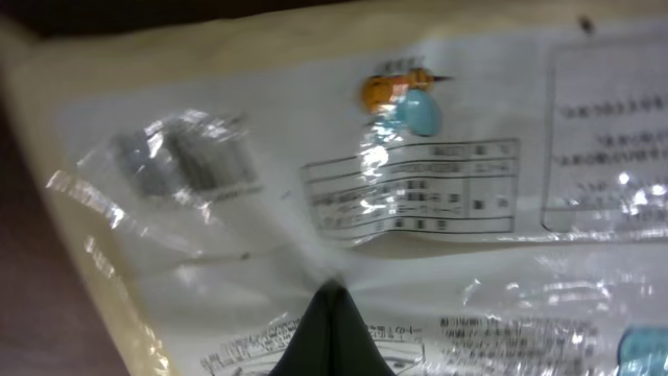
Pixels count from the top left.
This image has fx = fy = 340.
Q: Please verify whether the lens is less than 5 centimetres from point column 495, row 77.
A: No
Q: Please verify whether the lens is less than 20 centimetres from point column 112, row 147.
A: Yes
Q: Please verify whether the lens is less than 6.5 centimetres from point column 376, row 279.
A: No
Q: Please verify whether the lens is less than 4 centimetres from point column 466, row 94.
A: No
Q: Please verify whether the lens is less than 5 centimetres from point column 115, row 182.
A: No
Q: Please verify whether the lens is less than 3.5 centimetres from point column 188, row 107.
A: No
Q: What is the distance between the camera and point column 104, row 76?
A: Approximately 8.6 centimetres
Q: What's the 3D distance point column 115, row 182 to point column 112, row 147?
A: Approximately 1.0 centimetres
